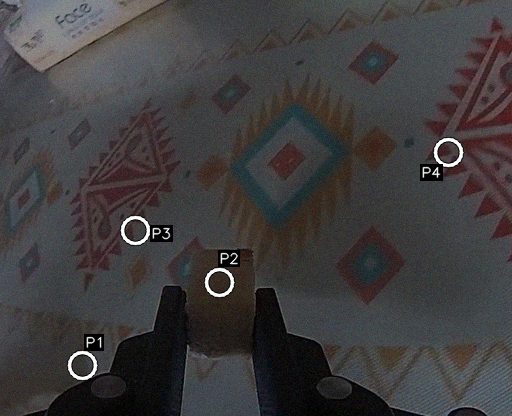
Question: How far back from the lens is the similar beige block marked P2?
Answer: 114 mm.

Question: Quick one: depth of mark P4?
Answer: 144 mm.

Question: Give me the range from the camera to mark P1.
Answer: 174 mm.

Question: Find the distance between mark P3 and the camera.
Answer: 199 mm.

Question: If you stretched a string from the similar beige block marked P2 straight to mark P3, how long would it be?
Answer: 97 mm.

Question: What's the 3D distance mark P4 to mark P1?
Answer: 167 mm.

